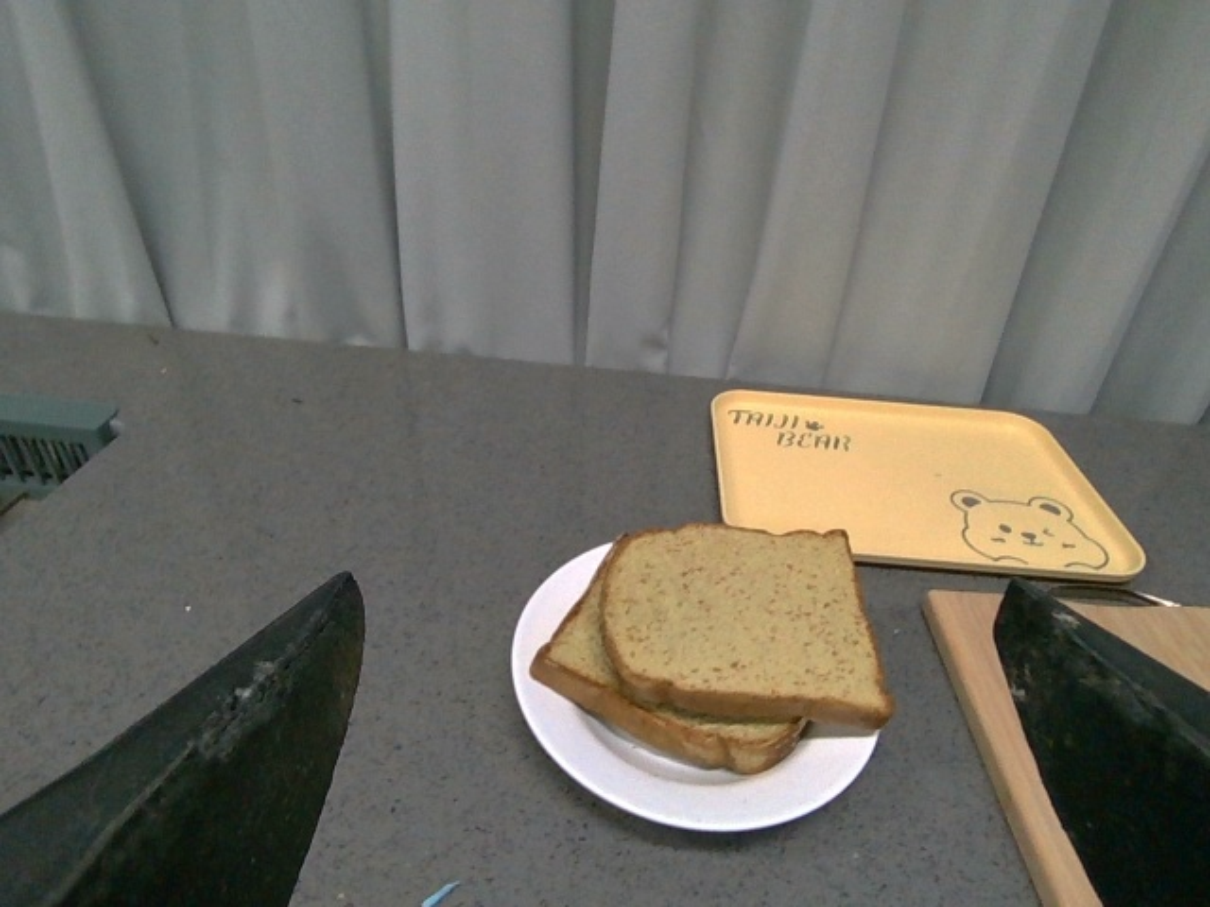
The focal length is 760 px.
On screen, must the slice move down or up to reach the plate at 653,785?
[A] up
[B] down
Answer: [B]
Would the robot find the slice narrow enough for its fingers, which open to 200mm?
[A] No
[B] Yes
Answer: [B]
